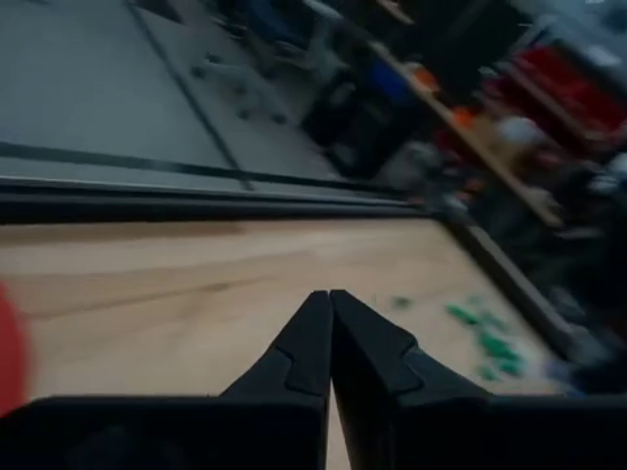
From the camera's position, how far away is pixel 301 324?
0.270ft

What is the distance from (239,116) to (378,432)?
2.846m

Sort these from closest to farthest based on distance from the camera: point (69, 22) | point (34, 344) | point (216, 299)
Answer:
point (34, 344) → point (216, 299) → point (69, 22)

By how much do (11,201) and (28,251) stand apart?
2.9 cm

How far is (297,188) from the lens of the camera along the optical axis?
2.563 metres

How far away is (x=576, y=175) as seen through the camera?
2704mm

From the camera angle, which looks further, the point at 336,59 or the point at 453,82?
the point at 453,82

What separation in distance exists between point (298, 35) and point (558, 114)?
2.151 m

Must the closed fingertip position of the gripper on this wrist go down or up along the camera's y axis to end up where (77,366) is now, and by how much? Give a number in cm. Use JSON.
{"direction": "down", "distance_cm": 4.7}

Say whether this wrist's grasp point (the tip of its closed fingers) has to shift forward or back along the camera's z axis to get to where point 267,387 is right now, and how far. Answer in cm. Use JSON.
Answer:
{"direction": "back", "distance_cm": 5.0}

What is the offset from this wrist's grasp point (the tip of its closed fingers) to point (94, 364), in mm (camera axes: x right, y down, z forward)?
(-120, 48, 106)

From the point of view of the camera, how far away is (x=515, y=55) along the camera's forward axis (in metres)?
3.592

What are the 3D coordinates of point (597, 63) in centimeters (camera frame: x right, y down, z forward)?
(226.5, -137.1, 345.7)

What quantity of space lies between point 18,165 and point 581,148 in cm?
364.1

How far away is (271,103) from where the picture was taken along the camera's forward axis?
326.5 cm

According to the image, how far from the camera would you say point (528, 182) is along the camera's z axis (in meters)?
2.761

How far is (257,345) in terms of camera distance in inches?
11.81

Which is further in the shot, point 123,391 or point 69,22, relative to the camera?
point 69,22

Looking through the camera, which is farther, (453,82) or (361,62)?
(453,82)

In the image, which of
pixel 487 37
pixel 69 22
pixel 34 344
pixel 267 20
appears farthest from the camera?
pixel 487 37

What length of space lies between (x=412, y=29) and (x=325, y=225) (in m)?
4.154

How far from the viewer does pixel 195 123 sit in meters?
2.323

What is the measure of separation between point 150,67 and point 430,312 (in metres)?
2.477

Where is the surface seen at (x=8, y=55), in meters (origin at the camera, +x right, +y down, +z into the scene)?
(-1.288, -0.758, 1.718)

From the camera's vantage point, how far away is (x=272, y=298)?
34.5cm

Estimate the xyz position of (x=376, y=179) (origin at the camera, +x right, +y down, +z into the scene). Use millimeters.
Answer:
(517, -456, 3520)

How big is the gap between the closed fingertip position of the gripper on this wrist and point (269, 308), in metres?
0.232
